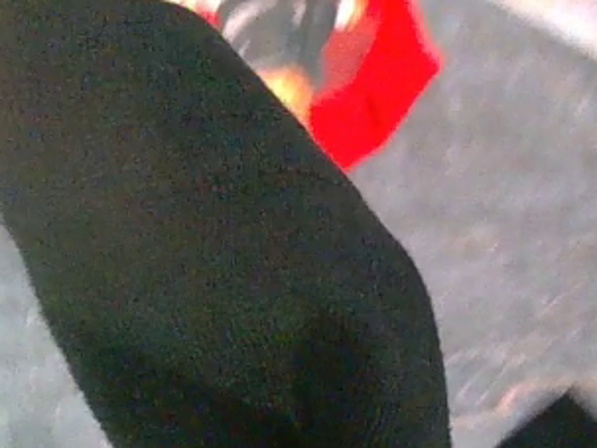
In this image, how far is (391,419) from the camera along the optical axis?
69 mm

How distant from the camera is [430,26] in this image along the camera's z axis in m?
0.515

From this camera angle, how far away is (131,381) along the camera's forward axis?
71 millimetres

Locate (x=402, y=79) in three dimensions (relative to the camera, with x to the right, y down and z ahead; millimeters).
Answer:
(65, -88, 475)

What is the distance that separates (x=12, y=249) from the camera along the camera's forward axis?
0.390 m

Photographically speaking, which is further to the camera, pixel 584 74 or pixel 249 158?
pixel 584 74

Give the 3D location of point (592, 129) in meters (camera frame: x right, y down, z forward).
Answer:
(0.211, -0.069, 0.540)

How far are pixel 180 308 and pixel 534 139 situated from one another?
19.16 inches

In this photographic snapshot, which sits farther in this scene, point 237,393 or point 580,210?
point 580,210

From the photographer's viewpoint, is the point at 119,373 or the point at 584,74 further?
the point at 584,74

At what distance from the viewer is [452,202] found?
1.581 ft

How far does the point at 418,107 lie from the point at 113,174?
43.8 centimetres

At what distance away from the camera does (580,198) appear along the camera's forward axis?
51.8cm

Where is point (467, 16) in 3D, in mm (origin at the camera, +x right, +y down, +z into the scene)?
(117, -142, 530)

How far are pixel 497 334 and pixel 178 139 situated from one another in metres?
0.420

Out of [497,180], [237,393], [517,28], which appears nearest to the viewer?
[237,393]

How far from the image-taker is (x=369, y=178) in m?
0.467

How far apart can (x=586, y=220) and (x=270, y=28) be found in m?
0.252

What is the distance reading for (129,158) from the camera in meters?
0.072

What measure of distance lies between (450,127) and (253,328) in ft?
1.468

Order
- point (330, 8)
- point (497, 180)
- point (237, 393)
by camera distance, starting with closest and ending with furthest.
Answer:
point (237, 393) → point (330, 8) → point (497, 180)

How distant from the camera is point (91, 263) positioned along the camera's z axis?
0.070 metres

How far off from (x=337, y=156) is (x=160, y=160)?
1.191 ft
